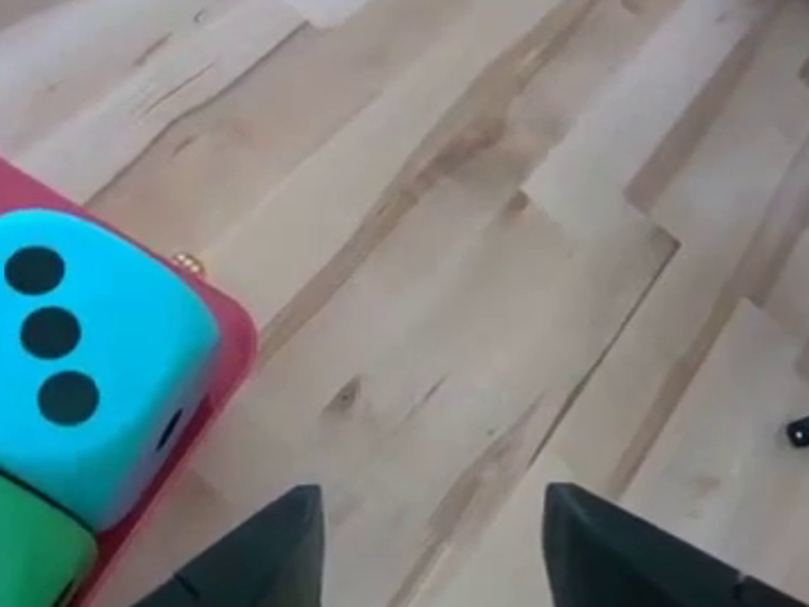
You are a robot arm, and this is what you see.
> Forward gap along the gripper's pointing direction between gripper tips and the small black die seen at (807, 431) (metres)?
About 0.248 m.
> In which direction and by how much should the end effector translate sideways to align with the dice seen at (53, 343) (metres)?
Left by 0.106 m.
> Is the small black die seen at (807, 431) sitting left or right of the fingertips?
Right.
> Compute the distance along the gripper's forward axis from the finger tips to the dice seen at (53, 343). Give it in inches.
About 4.4 in.
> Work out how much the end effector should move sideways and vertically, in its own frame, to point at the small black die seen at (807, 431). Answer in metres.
Right by 0.212 m; down by 0.096 m.
